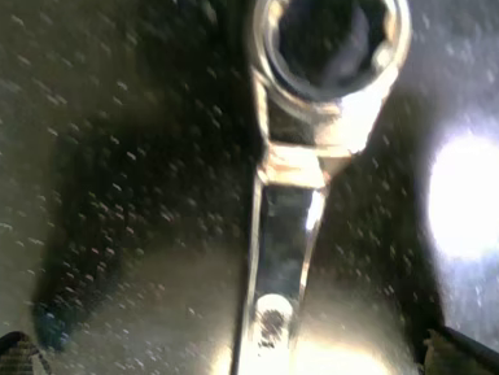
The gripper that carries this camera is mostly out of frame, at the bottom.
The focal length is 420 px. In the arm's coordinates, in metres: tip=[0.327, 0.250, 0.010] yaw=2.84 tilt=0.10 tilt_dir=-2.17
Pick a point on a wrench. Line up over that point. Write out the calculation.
Wrench: at (281, 260)
Where the gripper would land: (219, 351)
Error right in the picture ~ 0.013 m
Error up in the picture ~ 0.027 m
Picture right, in the arm's axes = (cos(yaw), sin(yaw)) = (cos(2.84), sin(2.84)) = (-0.955, 0.297)
Picture up, in the arm's axes = (-sin(yaw), cos(yaw)) = (-0.297, -0.955)
Move = error right * picture right + error up * picture up = 0.013 * (-0.955, 0.297) + 0.027 * (-0.297, -0.955) = (-0.020, -0.022) m
Goal = tip + move = (0.327, 0.250) + (-0.020, -0.022) = (0.307, 0.228) m
Length of the move = sqrt((-0.020)**2 + (-0.022)**2) = 0.030 m
Lined up already (within 0.02 m)? 0.030 >= 0.02, so no
